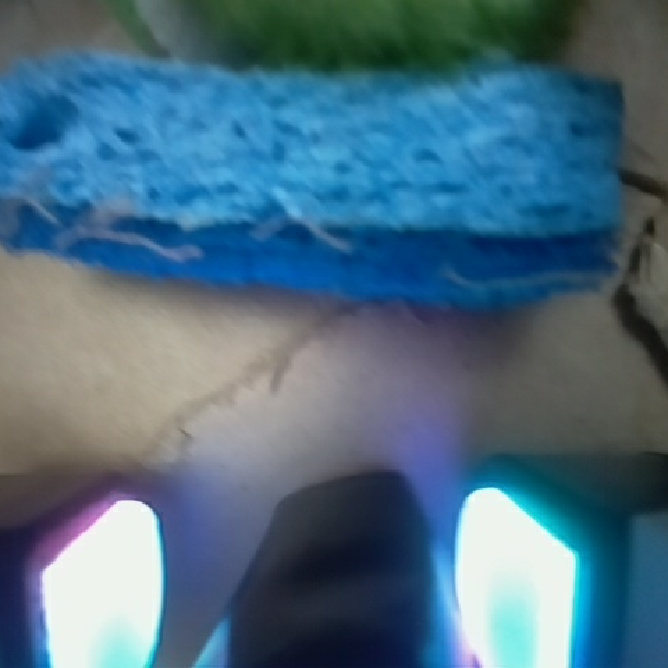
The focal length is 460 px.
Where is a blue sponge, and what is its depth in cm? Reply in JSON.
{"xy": [464, 188], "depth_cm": 3.8}
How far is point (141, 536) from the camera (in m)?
0.07
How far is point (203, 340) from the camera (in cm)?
7.2
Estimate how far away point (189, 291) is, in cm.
7.2
